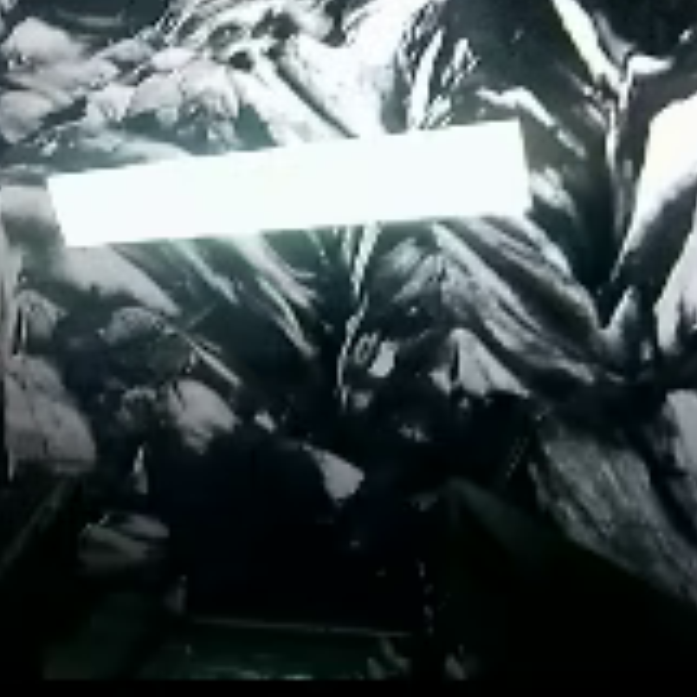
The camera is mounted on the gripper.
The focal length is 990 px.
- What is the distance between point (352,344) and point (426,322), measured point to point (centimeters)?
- Straight line: 2.4cm.
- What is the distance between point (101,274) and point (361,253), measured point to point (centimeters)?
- Straight line: 8.9cm.
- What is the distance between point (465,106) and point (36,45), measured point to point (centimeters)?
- Straight line: 13.8cm.
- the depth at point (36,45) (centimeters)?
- Close to 31.5cm.
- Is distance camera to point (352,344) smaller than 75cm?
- Yes
